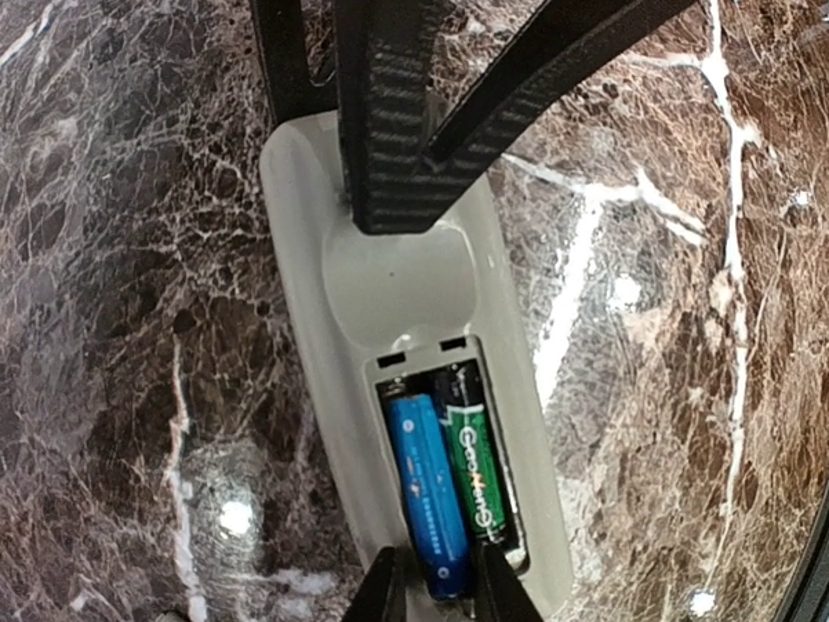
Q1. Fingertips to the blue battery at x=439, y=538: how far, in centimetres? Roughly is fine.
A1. about 1 centimetre

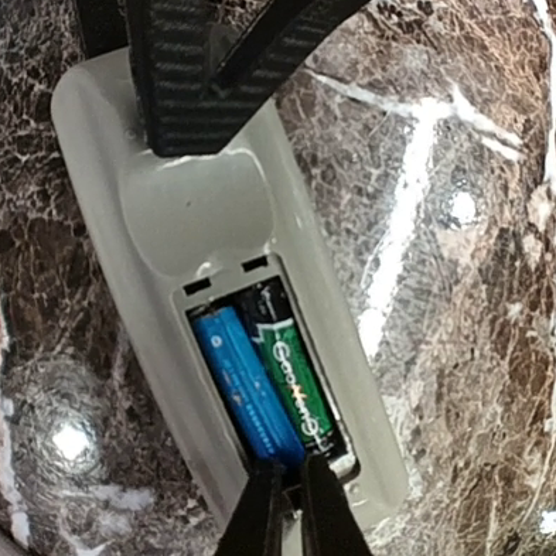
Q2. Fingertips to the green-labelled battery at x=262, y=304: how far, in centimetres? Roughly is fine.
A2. about 4 centimetres

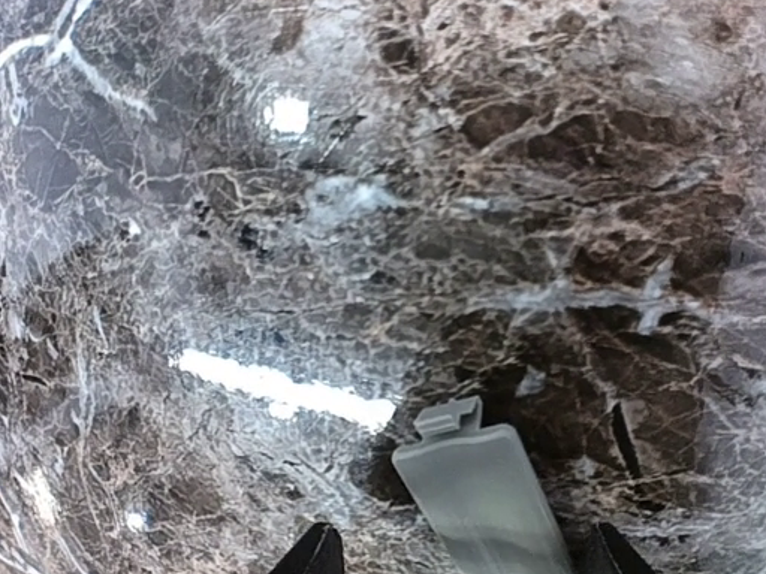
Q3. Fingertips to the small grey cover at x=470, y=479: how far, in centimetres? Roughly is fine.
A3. about 2 centimetres

